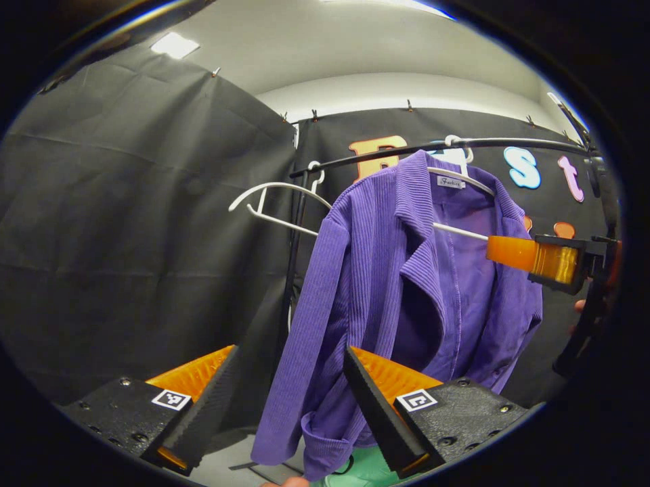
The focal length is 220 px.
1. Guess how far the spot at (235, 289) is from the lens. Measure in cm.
72.0 centimetres
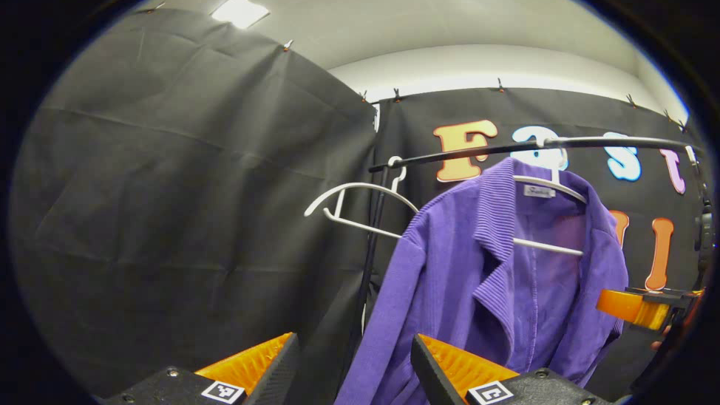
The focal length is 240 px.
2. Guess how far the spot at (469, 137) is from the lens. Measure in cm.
83.8 centimetres
